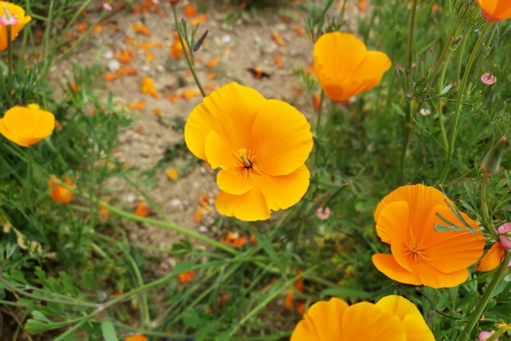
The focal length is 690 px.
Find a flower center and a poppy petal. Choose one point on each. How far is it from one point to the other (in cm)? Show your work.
Flower center: at (417, 248), depth ≈ 31.2 cm
Poppy petal: at (223, 118), depth ≈ 32.4 cm
Offset across the image ≈ 10.6 cm
Depth offset = 32.4 − 31.2 = 1.2 cm
Distance = √(offset across the image² + depth offset²) = √(10.6² + 1.2²) = 10.7 cm
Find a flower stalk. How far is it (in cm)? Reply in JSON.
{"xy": [459, 101], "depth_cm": 29.8}
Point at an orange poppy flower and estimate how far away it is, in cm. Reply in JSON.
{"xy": [251, 150], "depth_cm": 33.2}
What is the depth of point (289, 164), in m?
0.317
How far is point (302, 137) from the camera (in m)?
0.317
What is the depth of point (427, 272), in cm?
30.3
